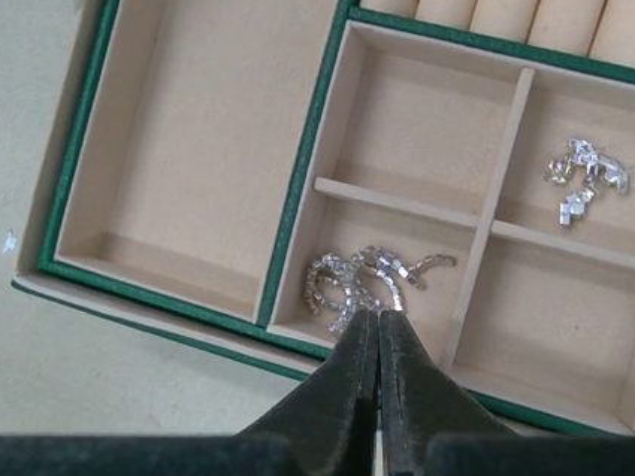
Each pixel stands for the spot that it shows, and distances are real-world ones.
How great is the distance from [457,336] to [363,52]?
80 millimetres

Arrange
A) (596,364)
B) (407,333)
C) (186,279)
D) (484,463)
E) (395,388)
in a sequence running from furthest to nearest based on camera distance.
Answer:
(186,279), (596,364), (407,333), (395,388), (484,463)

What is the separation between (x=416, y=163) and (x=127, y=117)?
8.5 centimetres

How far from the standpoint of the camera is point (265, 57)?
191 mm

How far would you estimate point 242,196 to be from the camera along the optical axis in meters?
0.19

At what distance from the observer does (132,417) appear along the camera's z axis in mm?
244

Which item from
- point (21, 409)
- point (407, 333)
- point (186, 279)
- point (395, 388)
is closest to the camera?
point (395, 388)

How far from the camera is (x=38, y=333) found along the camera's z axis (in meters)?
0.26

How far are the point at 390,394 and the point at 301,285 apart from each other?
85 mm

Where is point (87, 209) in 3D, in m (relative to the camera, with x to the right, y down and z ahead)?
(-0.065, -0.008, 0.192)

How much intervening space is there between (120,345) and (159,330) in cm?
8.0

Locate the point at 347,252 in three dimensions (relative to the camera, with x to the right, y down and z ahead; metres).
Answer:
(0.009, 0.004, 0.181)

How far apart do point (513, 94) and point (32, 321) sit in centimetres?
19.4

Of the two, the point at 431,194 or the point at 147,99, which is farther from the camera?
the point at 147,99

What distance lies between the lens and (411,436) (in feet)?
0.25

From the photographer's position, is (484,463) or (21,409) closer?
(484,463)

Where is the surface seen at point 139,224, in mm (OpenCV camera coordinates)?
(-52, -4, 200)

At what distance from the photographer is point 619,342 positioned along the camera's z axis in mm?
162

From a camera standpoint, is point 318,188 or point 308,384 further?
point 318,188

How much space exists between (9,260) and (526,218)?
19.5cm

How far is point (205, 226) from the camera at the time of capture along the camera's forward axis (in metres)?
0.19

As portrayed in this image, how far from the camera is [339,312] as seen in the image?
176 mm

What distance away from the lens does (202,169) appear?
195 millimetres
